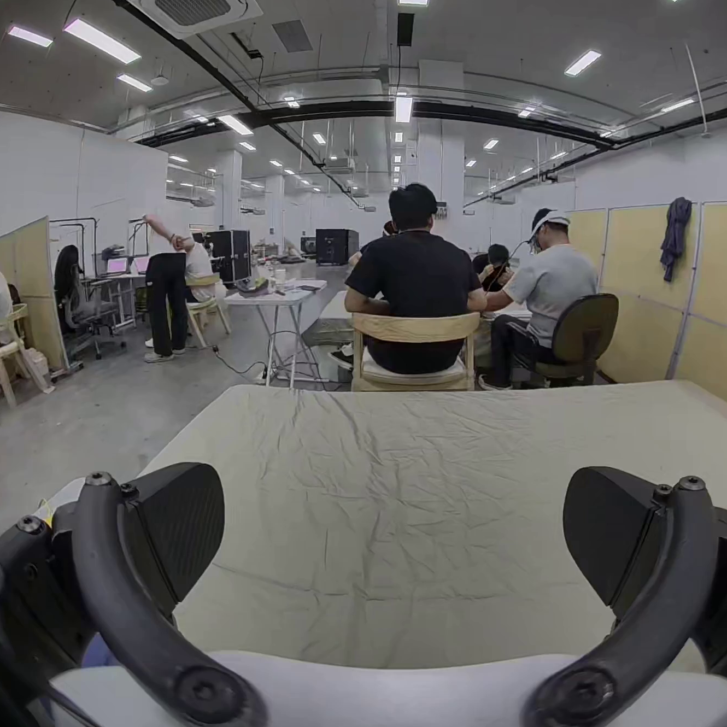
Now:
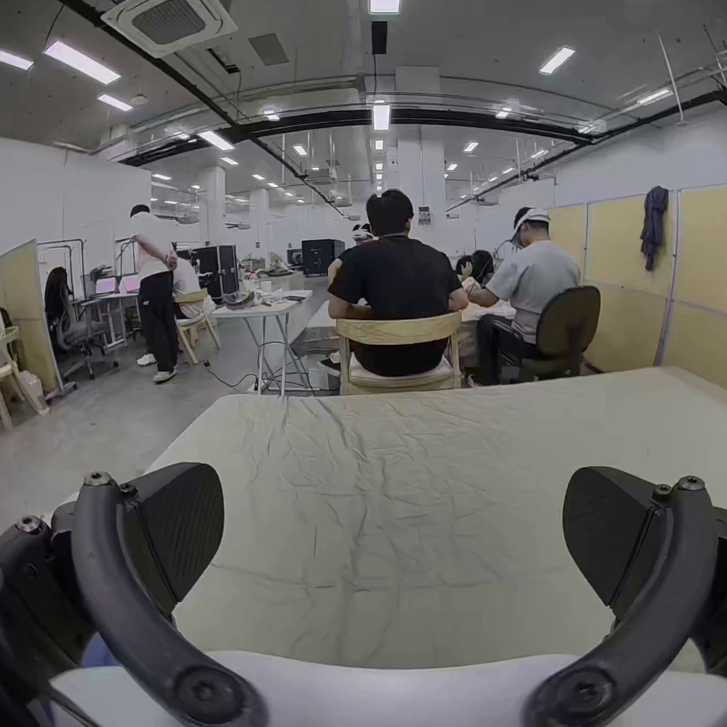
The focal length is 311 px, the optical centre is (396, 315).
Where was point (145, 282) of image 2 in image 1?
[152, 262]
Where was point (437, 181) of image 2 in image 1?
[456, 176]
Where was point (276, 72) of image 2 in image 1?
[299, 60]
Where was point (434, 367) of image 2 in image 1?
[448, 367]
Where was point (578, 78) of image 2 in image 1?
[603, 82]
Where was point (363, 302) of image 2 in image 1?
[380, 296]
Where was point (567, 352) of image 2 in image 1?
[581, 359]
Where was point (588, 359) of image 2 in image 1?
[602, 367]
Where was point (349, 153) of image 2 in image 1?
[368, 144]
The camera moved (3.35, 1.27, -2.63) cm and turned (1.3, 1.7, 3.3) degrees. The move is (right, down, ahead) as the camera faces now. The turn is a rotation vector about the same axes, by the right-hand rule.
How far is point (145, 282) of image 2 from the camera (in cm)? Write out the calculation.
Same point in image 1: (152, 262)
Lens distortion: too large to triangulate
Estimated depth ~ 211.6 cm
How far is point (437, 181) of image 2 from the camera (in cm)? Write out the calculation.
Same point in image 1: (456, 176)
Lens distortion: too large to triangulate
Estimated depth ~ 623.4 cm
